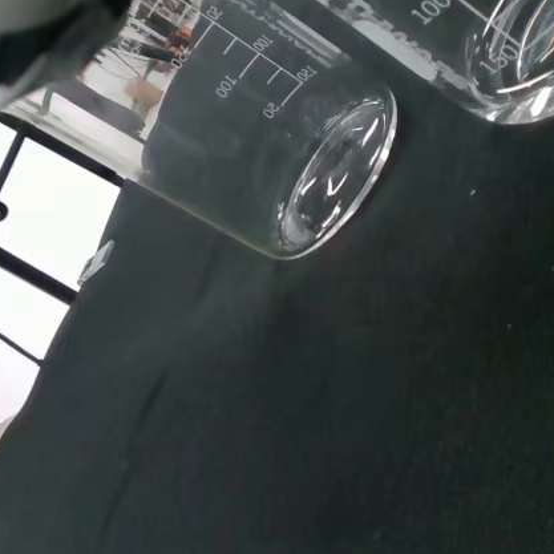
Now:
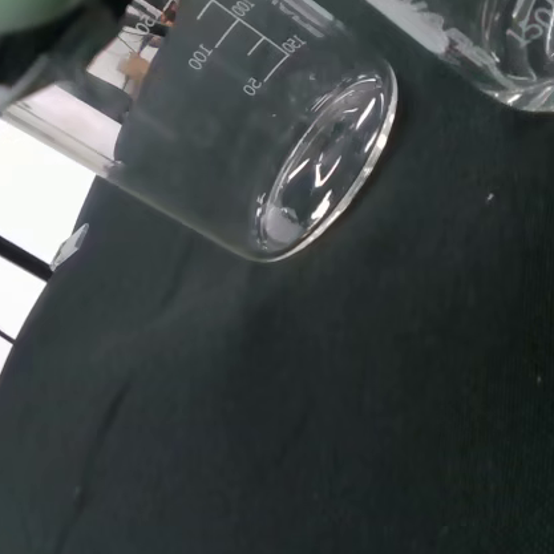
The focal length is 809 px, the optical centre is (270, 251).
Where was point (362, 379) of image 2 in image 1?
[373, 343]
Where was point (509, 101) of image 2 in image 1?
[489, 117]
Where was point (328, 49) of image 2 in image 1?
[337, 78]
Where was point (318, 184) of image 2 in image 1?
[330, 192]
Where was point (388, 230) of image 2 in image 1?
[392, 225]
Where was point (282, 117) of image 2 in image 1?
[297, 135]
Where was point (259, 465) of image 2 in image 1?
[290, 421]
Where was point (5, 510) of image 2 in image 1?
[53, 495]
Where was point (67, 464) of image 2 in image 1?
[111, 447]
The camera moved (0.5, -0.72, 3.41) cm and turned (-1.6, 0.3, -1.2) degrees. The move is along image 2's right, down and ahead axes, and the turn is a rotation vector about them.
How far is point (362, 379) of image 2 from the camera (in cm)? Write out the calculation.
Match in image 1: (373, 343)
Lens distortion: small
With the camera's turn undone = (373, 343) rotated by (1.6, -0.3, 1.2) degrees = (367, 322)
Parallax in y = 322 - 379 = -57 px
Pixels from centre = 322 - 251 = 71 px
Depth = (focal length × move down - pixels from centre × move ahead) / parallax = (809 × (-0.72) - 71 × 3.41) / (-57) = (-582.48 - 242.11) / (-57) = -824.59 / (-57) = 14.5 cm
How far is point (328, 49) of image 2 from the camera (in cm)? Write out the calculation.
Match in image 1: (337, 78)
Lens distortion: small
With the camera's turn undone = (337, 78) rotated by (1.6, -0.3, 1.2) degrees = (337, 56)
Parallax in x = 337 - 328 = 9 px, too small to triangulate
Depth by eye ≈ 21.4 cm
